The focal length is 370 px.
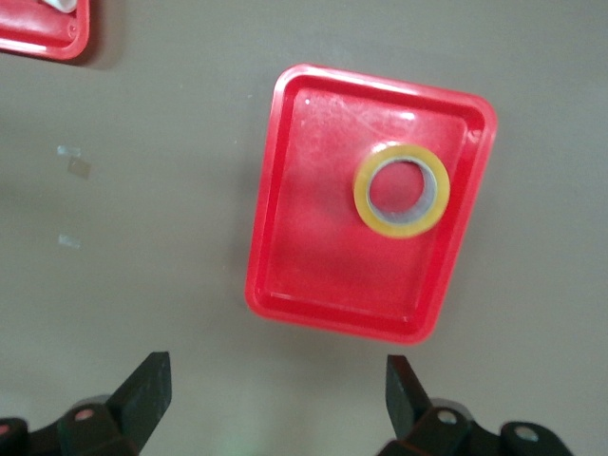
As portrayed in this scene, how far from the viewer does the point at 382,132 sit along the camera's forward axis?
464mm

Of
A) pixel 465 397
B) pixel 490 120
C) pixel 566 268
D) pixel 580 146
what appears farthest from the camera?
pixel 465 397

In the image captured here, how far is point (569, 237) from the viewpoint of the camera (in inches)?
19.09

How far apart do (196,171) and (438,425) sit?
17.77 inches

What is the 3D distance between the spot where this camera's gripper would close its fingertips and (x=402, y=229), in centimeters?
33.0

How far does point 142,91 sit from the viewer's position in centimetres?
46.7

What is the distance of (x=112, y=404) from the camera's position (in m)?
0.114

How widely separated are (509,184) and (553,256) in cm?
12.0

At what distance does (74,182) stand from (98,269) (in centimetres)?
13.0

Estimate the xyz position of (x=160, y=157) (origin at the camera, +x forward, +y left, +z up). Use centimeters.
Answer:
(48.9, 19.5, 9.7)

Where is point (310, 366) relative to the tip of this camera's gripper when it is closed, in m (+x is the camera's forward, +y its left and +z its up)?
(0.402, -0.017, -0.151)

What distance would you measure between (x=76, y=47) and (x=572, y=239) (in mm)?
668

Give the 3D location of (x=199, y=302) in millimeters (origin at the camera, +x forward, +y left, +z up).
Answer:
(547, 160, -109)

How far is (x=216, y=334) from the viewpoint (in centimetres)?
56.0

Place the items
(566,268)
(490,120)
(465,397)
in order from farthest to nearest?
(465,397), (566,268), (490,120)

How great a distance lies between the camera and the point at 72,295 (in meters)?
0.557

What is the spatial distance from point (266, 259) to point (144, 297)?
0.659 feet

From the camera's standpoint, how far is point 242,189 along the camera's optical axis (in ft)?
1.623

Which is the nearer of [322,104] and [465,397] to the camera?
[322,104]

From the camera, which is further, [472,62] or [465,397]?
[465,397]

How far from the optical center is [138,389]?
12.2 cm

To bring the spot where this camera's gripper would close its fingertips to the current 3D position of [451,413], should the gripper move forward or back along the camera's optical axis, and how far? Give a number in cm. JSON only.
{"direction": "back", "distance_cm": 5.8}

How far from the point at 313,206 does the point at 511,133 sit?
26.4 centimetres

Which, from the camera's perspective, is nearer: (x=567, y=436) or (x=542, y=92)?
(x=542, y=92)

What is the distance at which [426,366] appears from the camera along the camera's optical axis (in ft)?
1.813

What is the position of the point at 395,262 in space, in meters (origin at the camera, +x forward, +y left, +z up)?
(0.512, -0.124, -0.046)

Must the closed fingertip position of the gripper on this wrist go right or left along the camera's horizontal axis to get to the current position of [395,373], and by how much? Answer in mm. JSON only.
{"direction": "right", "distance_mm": 43}
